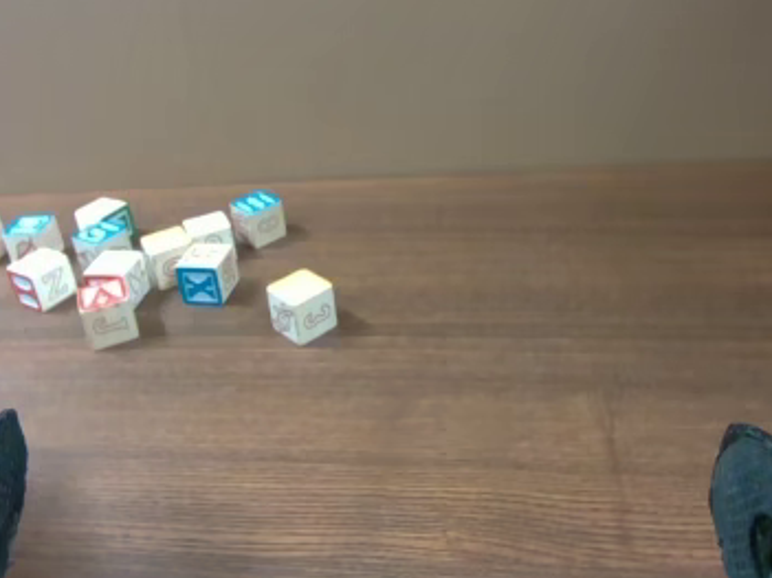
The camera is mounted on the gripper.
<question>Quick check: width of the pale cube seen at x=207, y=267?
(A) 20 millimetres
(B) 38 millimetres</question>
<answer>B</answer>
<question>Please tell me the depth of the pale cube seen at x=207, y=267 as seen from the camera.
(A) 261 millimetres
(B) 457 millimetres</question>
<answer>B</answer>
